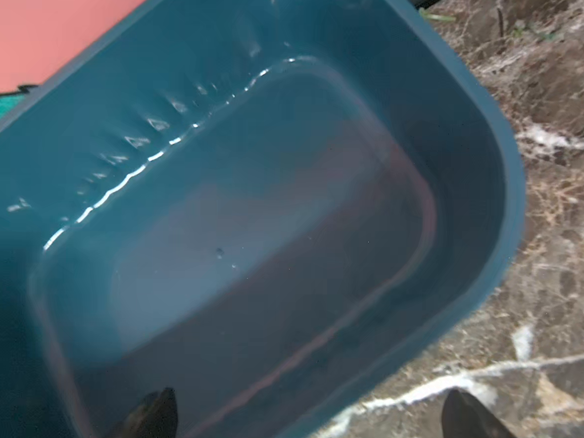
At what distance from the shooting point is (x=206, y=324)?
185 millimetres

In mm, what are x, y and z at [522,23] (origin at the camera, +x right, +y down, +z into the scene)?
(125, -99, 174)

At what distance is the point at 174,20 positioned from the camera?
0.160 m

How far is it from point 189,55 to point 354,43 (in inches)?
3.38

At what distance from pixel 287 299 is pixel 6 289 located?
16.6 centimetres

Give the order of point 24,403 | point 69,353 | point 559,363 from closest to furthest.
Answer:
point 559,363 → point 24,403 → point 69,353

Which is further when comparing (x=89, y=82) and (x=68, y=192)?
(x=68, y=192)

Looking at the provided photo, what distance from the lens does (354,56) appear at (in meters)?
0.173

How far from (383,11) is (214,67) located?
99 mm

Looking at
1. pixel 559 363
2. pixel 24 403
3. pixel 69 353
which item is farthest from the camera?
pixel 69 353

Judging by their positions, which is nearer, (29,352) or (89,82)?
(89,82)

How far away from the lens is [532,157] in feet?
0.527

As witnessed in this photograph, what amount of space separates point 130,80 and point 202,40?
0.135 feet

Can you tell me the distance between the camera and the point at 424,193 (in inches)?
6.64

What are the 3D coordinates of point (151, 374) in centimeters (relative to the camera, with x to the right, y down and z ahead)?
(-7.6, 7.9, 18.5)

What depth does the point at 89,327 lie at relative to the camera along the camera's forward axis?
0.200m

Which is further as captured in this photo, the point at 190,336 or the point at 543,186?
the point at 190,336

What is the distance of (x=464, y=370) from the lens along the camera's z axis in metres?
0.151

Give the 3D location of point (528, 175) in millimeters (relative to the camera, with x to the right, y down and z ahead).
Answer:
(118, -20, 160)

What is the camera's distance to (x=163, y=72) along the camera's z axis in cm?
17.7

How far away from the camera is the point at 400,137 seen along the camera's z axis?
175 mm

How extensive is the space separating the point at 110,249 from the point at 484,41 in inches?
9.59

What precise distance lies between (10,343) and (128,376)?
6.4 centimetres
